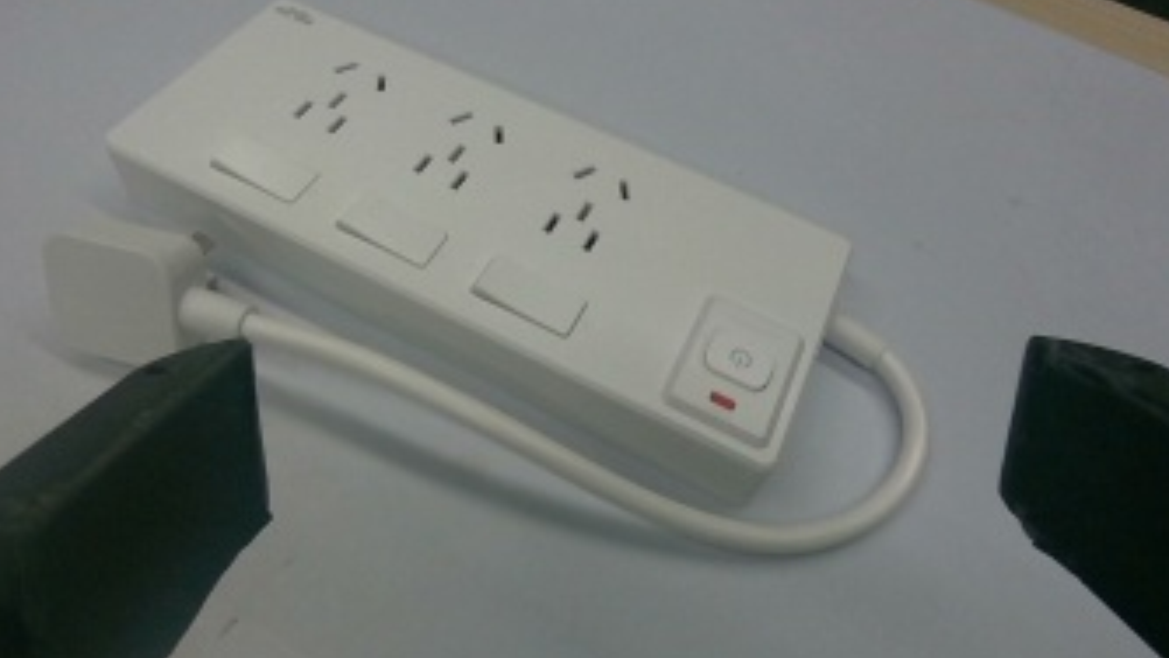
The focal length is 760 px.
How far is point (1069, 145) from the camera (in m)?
0.300
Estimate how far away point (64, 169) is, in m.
0.248
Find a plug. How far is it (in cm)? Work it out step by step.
Position in the image: (124, 271)
Edge pixels: (109, 359), (133, 225)
Size in the image = sqrt((133 - 109)**2 + (359 - 225)**2) = 136 px
Real size ~ 3.7 cm
Distance from the camera = focal length * real size / size in the image = 760 * 3.7 / 136 = 20.7 cm
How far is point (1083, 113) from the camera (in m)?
0.312
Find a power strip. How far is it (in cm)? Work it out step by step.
Position in the image: (558, 257)
Edge pixels: (182, 74), (802, 377)
Size in the image = sqrt((802 - 182)**2 + (377 - 74)**2) = 690 px
Real size ~ 20.9 cm
Distance from the camera = focal length * real size / size in the image = 760 * 20.9 / 690 = 23.0 cm
